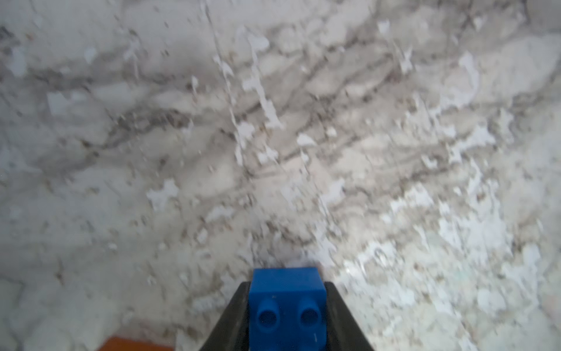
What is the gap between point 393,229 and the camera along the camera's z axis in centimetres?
10.2

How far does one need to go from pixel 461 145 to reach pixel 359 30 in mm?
76

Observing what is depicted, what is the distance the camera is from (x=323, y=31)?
96 millimetres

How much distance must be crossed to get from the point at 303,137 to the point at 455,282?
0.359 ft

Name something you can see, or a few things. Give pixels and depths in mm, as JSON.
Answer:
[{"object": "blue brick", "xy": [287, 307], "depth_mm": 77}]

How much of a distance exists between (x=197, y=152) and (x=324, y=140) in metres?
0.062

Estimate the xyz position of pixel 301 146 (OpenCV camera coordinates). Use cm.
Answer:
(0.9, -1.5, 9.7)

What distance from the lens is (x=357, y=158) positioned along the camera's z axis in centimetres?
9.9

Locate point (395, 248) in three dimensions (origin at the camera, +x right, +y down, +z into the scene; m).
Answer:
(0.058, 0.034, 0.102)

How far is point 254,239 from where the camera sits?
9.7 centimetres

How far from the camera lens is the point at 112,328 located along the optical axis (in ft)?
0.311

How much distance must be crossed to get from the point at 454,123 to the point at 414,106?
23 millimetres

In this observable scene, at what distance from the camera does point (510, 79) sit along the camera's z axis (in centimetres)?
10.3

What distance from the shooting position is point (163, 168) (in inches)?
3.67

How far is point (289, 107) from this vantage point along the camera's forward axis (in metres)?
0.096
